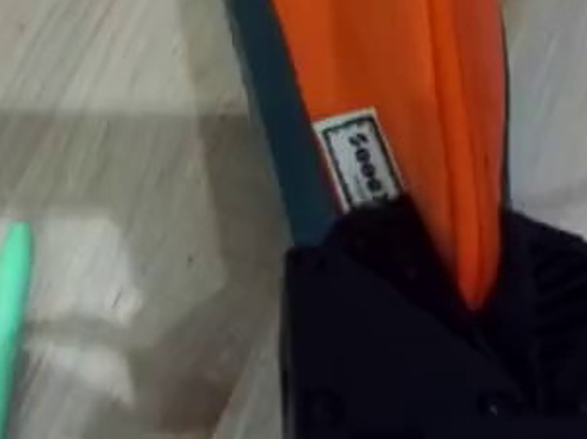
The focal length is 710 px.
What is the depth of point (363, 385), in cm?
13.0
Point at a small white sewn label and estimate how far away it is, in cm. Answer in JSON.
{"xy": [353, 149], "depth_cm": 18.2}
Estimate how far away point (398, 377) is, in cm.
13.0
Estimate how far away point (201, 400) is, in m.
0.232
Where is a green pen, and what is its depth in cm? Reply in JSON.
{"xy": [2, 328], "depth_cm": 21.5}
